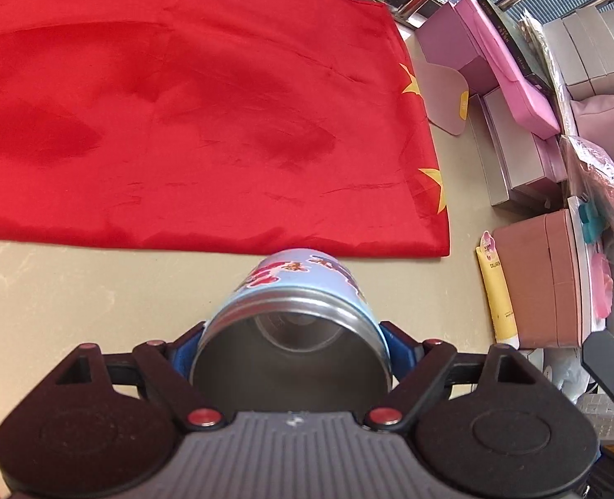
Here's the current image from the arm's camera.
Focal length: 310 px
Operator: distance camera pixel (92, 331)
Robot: The estimated depth of pixel (92, 331) from the camera is 173 millimetres.
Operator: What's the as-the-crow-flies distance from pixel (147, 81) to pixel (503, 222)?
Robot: The distance of pixel (147, 81) from pixel (503, 222) is about 492 millimetres.
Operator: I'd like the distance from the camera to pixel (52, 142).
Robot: Along the camera's viewing axis, pixel (52, 142) is 166 millimetres out.
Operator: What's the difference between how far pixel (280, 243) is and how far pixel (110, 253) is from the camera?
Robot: Seen from the camera, pixel (280, 243) lies further off than pixel (110, 253) by about 52 millimetres.
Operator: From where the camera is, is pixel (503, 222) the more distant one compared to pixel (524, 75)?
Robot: yes
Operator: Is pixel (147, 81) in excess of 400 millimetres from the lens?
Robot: no
